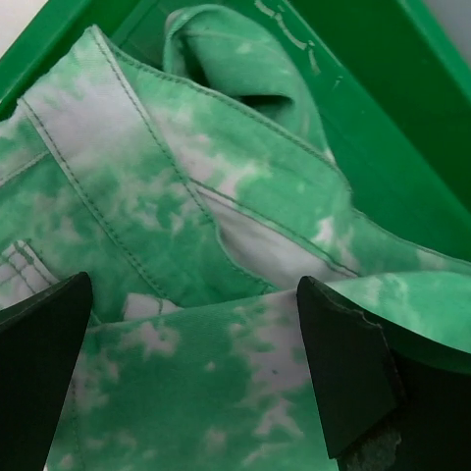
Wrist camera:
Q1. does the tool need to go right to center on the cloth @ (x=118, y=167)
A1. no

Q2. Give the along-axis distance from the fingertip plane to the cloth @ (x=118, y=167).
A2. 2.8 cm

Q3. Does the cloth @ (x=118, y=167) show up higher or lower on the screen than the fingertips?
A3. higher

